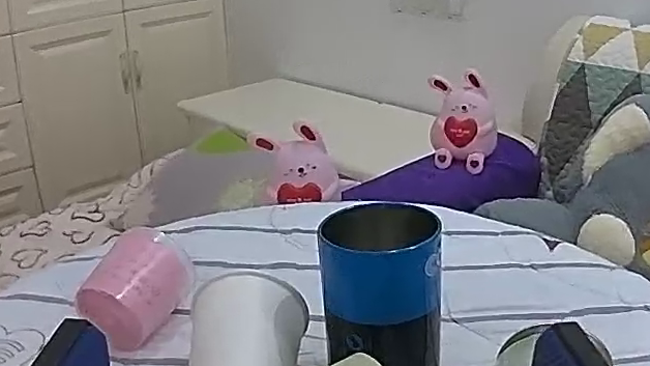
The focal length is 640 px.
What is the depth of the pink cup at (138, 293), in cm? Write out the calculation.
Physical span ≈ 5.9 cm
Opposite edges: (102, 259), (167, 319)
Span in pixels = √((167 − 102)² + (319 − 259)²) = 88 px
Depth = focal length × physical span / span in pixels = 640 × 5.9 / 88 = 42.9 cm
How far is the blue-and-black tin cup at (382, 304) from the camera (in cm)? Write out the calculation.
Physical span ≈ 6.1 cm
Opposite edges: (324, 304), (440, 305)
Span in pixels = √((440 − 324)² + (305 − 304)²) = 116 px
Depth = focal length × physical span / span in pixels = 640 × 6.1 / 116 = 33.7 cm
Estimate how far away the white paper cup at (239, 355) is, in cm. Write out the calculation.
Physical span ≈ 5.8 cm
Opposite edges: (190, 351), (297, 360)
Span in pixels = √((297 − 190)² + (360 − 351)²) = 107 px
Depth = focal length × physical span / span in pixels = 640 × 5.8 / 107 = 34.7 cm
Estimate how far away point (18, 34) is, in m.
1.803
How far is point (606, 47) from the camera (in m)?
1.064
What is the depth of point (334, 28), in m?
1.841
